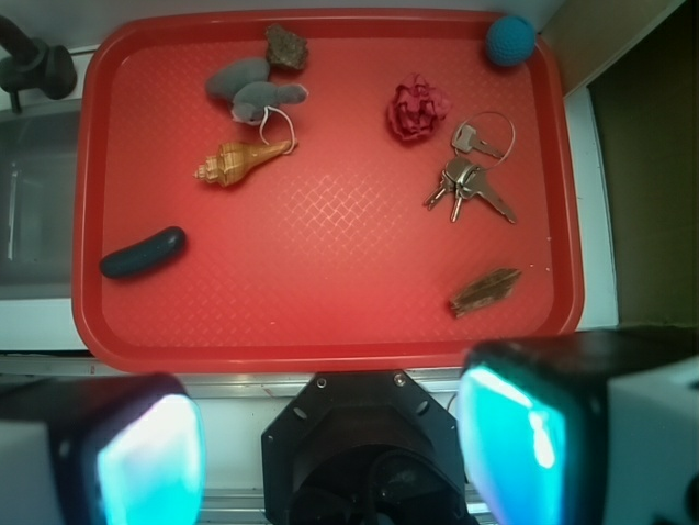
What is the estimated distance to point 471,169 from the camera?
0.982ft

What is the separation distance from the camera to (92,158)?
28.3cm

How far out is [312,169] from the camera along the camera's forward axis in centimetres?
30.2

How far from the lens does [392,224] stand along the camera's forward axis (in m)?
0.301

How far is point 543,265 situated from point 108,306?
14.30 inches

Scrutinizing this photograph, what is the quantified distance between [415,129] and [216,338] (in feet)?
0.758

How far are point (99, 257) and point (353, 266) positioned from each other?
0.210 metres

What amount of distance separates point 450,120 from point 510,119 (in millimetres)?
55

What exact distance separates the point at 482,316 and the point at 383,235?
0.342 ft

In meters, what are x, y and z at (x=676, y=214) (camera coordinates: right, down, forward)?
(0.241, -0.035, 0.253)

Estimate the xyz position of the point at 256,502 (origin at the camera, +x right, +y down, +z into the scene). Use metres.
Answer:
(-0.075, 0.193, 0.277)

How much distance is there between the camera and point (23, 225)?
291mm

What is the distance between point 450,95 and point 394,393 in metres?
0.256

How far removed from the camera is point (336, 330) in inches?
11.40

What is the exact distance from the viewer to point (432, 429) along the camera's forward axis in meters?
0.263

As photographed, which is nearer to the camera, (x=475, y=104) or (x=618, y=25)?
(x=618, y=25)

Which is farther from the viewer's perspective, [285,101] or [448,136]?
[448,136]

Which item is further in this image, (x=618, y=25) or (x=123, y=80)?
(x=123, y=80)

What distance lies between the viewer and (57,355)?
282 millimetres

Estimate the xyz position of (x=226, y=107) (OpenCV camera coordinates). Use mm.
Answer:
(-105, -133, 303)

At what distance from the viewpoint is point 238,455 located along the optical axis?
0.920ft
